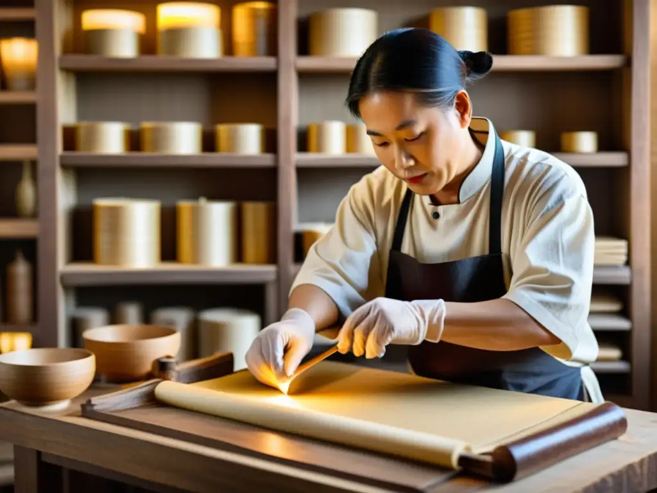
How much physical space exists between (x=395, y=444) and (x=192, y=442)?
38 cm

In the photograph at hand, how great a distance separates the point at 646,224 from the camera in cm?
356

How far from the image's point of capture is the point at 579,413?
1601 mm

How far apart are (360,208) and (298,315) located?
0.41 m

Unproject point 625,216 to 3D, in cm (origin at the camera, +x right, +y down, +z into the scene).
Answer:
(129, -13, 366)

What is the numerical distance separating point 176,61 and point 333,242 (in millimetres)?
1617

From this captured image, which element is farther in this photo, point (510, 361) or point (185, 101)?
point (185, 101)

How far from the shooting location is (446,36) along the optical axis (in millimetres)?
3584

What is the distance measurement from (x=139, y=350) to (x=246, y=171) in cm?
206

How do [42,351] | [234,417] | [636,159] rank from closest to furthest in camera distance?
[234,417] < [42,351] < [636,159]

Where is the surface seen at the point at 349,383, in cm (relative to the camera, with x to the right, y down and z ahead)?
(5, 31, 192)

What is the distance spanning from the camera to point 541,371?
2.13 m

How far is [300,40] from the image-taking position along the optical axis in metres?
3.90

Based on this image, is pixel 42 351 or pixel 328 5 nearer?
pixel 42 351

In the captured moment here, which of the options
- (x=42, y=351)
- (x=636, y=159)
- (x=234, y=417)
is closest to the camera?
(x=234, y=417)

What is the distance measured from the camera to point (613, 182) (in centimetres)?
388

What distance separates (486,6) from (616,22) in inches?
23.1

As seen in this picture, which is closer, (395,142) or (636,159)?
(395,142)

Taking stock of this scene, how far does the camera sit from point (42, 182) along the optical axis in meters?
3.61

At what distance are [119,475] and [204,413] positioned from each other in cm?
20

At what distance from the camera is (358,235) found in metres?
2.34

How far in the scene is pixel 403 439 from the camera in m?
1.40

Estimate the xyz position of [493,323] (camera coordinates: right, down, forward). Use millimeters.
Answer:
(365, 171, 1865)
